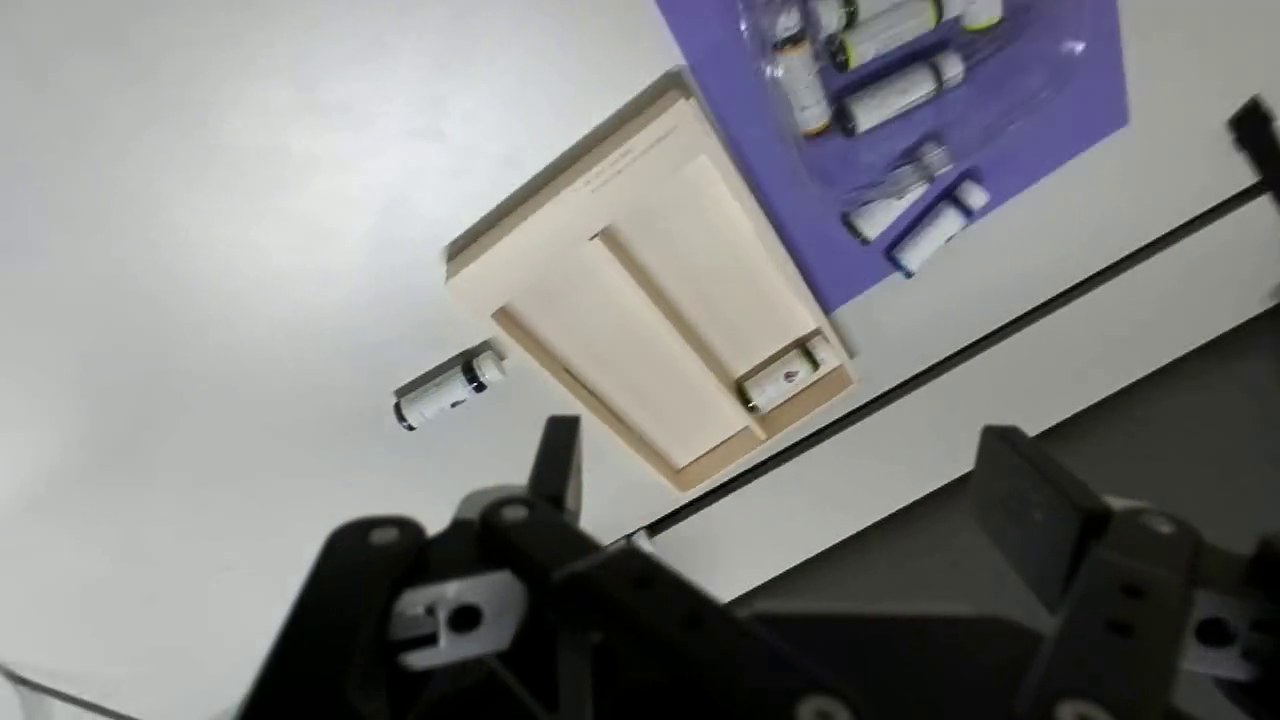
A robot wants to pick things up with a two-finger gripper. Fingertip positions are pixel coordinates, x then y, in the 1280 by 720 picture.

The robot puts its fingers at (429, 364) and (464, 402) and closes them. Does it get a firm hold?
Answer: Yes

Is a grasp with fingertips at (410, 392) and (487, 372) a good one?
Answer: No

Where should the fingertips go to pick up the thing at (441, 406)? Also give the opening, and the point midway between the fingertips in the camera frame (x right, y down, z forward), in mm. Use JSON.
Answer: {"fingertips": [[433, 353], [464, 409]], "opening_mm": 54, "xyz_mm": [-135, 13, 509]}

